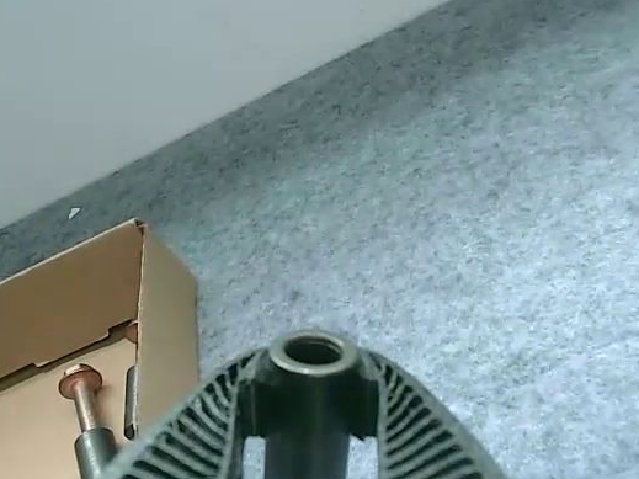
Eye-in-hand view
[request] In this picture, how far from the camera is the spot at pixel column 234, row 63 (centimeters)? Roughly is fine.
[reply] 42cm
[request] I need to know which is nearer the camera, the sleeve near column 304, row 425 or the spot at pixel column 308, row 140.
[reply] the sleeve near column 304, row 425
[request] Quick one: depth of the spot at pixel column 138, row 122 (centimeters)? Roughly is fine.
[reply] 44cm
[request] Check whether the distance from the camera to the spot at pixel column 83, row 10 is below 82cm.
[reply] yes
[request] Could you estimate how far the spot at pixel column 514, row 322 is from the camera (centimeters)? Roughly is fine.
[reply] 23cm
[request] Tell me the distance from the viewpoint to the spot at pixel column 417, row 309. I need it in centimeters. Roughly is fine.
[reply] 25cm
